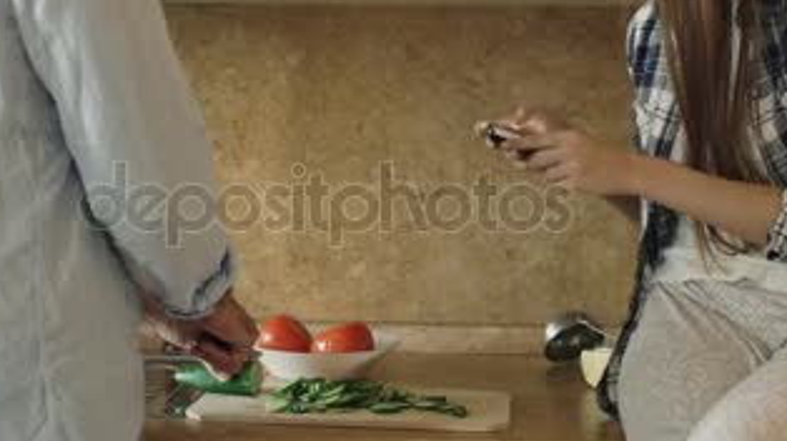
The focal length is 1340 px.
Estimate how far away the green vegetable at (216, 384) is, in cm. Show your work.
Edges: (173, 377), (263, 377)
True size ~ 10.5 cm
Apparent size = 263 - 173 = 90 px
Distance = focal length * true size / apparent size = 1340 * 10.5 / 90 = 156.3 cm
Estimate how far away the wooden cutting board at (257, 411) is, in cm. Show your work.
Edges: (185, 411), (510, 409)
True size ~ 34.0 cm
Apparent size = sqrt((510 - 185)**2 + (411 - 409)**2) = 325 px
Distance = focal length * true size / apparent size = 1340 * 34.0 / 325 = 140.2 cm
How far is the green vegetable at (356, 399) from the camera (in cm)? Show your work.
Edges: (269, 399), (464, 405)
True size ~ 21.3 cm
Apparent size = sqrt((464 - 269)**2 + (405 - 399)**2) = 195 px
Distance = focal length * true size / apparent size = 1340 * 21.3 / 195 = 146.4 cm
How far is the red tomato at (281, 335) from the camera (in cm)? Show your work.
Edges: (257, 338), (313, 338)
True size ~ 6.8 cm
Apparent size = 313 - 257 = 56 px
Distance = focal length * true size / apparent size = 1340 * 6.8 / 56 = 162.7 cm
